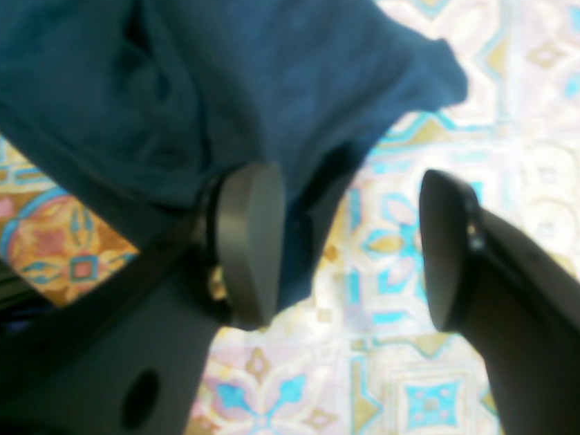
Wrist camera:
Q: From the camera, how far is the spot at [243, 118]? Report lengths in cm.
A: Roughly 18.5 cm.
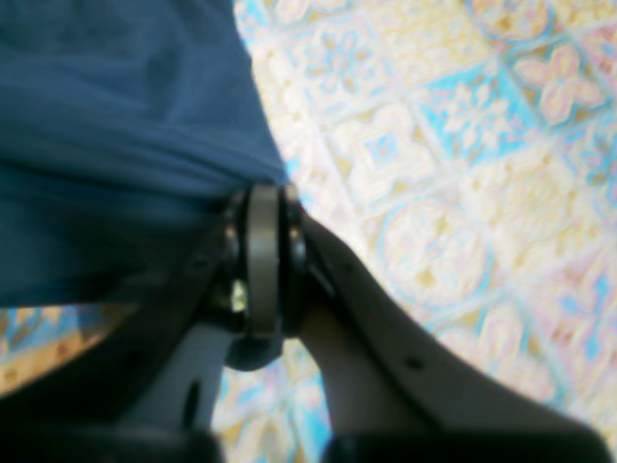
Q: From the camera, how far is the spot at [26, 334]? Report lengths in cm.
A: Roughly 21.3 cm.
